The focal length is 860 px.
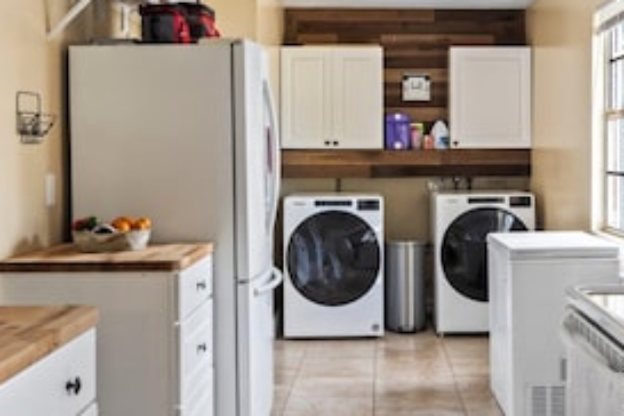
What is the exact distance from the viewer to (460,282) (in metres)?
5.81

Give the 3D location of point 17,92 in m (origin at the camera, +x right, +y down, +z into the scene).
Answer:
(-1.00, -0.40, 3.05)

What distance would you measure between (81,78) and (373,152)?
318cm

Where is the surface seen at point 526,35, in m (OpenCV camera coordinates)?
(1.62, -1.30, 6.32)

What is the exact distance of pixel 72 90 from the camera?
3.51 metres

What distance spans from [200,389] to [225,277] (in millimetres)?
458

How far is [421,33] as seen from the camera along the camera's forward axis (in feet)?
21.1

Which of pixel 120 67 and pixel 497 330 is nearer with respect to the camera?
pixel 120 67

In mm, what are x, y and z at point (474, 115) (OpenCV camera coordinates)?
(1186, -675, 6159)

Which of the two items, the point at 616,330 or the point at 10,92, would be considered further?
the point at 10,92

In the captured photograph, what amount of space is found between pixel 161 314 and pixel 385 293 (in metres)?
3.26

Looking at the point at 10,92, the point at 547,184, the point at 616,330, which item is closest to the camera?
the point at 616,330

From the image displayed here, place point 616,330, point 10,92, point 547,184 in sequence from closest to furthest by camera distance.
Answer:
1. point 616,330
2. point 10,92
3. point 547,184

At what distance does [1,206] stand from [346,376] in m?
2.50

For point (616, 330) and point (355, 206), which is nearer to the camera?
point (616, 330)

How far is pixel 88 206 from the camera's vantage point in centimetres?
353

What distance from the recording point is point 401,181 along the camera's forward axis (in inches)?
257

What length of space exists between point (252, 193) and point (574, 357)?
5.71ft

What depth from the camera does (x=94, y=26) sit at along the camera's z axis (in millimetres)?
3882

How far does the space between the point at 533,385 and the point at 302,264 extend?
7.58ft

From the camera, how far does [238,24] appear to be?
496cm

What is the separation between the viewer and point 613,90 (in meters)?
4.42

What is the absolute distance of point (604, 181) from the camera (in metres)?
4.54
